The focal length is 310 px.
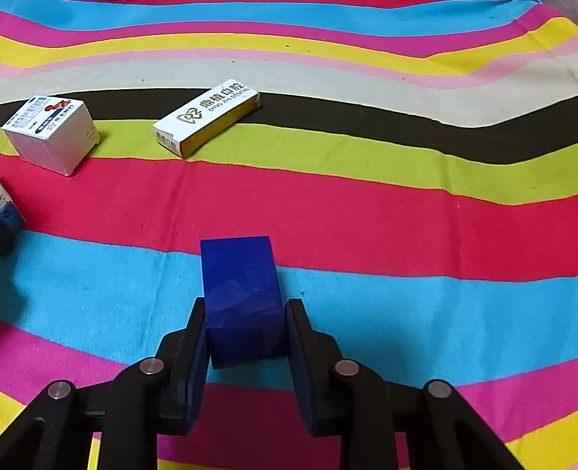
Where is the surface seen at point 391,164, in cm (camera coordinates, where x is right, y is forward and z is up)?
(7.3, 20.9, 4.8)

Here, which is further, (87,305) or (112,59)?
(112,59)

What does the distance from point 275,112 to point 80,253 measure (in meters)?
0.167

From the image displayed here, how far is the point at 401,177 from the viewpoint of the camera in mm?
204

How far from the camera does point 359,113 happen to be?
0.233 meters

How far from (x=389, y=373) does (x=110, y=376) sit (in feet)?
0.447

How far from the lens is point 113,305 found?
0.140 metres

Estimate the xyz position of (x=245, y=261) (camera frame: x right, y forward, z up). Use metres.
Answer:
(-0.015, 0.111, -0.009)

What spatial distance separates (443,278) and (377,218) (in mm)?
55

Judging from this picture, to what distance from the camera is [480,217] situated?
195mm

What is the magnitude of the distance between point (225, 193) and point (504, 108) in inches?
10.91

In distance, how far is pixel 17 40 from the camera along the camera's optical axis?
24.8 centimetres

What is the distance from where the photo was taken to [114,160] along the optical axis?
0.186 metres

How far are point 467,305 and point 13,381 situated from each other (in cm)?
26.3

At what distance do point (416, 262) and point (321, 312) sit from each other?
0.215 ft

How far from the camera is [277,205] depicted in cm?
18.1

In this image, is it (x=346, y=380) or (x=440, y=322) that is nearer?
(x=346, y=380)

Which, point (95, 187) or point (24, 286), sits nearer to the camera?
point (24, 286)

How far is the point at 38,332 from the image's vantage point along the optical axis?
0.408ft

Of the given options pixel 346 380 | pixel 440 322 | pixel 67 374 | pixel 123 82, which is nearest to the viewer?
pixel 346 380

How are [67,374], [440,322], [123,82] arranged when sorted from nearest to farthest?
[67,374]
[440,322]
[123,82]

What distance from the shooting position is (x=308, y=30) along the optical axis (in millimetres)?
307

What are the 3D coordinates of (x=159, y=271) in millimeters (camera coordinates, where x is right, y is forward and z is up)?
(-67, 153, -20)
